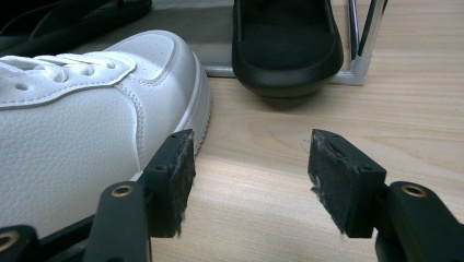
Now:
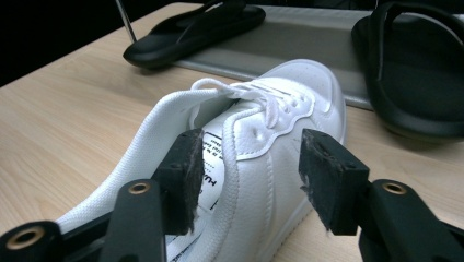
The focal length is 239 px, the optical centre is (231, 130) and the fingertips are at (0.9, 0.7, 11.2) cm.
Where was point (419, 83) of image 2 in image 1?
[281, 39]
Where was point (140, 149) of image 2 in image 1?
out of view
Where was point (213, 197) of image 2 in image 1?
out of view
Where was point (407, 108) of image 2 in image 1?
[265, 64]
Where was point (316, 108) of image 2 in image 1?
[136, 76]
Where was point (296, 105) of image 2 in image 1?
[91, 73]
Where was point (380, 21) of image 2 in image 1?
out of view
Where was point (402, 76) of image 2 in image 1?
[265, 36]
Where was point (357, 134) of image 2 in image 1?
[227, 106]
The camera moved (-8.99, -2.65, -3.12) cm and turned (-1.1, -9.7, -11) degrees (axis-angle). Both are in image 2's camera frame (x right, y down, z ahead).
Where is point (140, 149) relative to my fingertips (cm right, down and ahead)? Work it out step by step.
In image 1: out of view, so can't triangulate
Depth by eye ≈ 12.8 cm
Right of the camera = (x − centre x) × depth ÷ focal length = (140 − 231) × 12.8 ÷ 239 = -4.9 cm
Down from the camera = (y − centre y) × depth ÷ focal length = (149 − 130) × 12.8 ÷ 239 = 1.0 cm
Offset = (right, down, depth) − fingertips = (-4.9, 1.0, 12.8) − (0.9, 0.7, 11.2) = (-5.8, 0.3, 1.6) cm
Between the fingers? no
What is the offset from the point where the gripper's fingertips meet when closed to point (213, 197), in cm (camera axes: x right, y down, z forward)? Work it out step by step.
In image 1: out of view, so can't triangulate
Depth by eye ≈ 11.1 cm
Right of the camera = (x − centre x) × depth ÷ focal length = (213 − 231) × 11.1 ÷ 239 = -0.8 cm
Down from the camera = (y − centre y) × depth ÷ focal length = (197 − 130) × 11.1 ÷ 239 = 3.1 cm
Offset = (right, down, depth) − fingertips = (-0.8, 3.1, 11.1) − (0.9, 0.7, 11.2) = (-1.7, 2.4, -0.1) cm
Between the fingers? no
